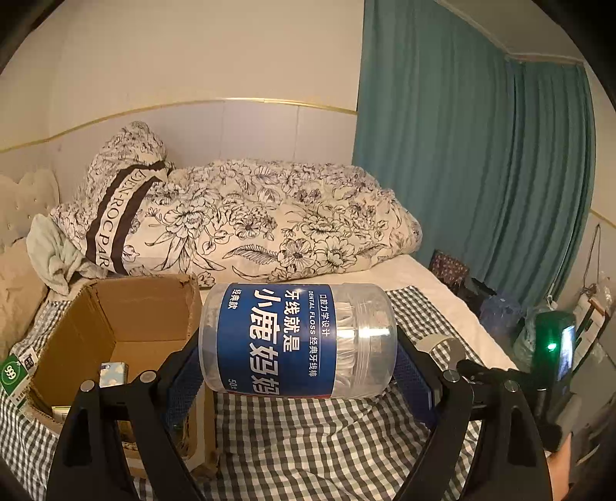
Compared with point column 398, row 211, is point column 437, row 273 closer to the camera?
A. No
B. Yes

A

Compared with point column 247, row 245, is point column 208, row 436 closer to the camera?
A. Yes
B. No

A

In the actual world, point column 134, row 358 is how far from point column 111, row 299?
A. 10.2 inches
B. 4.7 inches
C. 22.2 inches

B

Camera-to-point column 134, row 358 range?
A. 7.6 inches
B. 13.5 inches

B

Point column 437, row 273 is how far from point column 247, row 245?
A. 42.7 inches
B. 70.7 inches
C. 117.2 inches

B

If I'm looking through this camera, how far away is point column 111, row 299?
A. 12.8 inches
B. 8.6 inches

A

